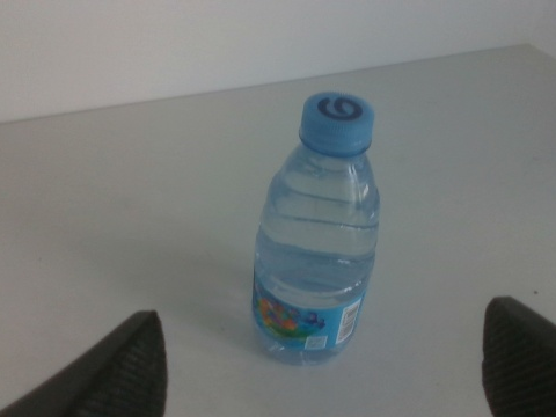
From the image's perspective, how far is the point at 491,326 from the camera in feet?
0.360

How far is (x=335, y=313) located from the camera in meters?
0.291

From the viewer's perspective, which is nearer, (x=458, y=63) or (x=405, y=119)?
(x=405, y=119)

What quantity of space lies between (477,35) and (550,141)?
229mm

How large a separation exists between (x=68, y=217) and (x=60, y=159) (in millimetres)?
74

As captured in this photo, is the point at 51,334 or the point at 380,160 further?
the point at 380,160

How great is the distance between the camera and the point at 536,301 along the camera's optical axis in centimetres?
36.6

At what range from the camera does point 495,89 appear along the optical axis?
612mm

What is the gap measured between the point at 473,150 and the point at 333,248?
30.2 centimetres

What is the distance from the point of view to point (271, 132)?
19.74 inches

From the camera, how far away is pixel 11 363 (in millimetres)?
307

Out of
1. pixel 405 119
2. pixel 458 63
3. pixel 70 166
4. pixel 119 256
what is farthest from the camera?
pixel 458 63

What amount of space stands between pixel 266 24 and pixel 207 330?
0.341m

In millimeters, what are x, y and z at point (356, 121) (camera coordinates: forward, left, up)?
(226, -34, 38)

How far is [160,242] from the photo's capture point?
38.7 cm

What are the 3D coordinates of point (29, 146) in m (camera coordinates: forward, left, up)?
(0.458, 0.209, 0.052)

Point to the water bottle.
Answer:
(316, 232)

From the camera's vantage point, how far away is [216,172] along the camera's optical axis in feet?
1.485
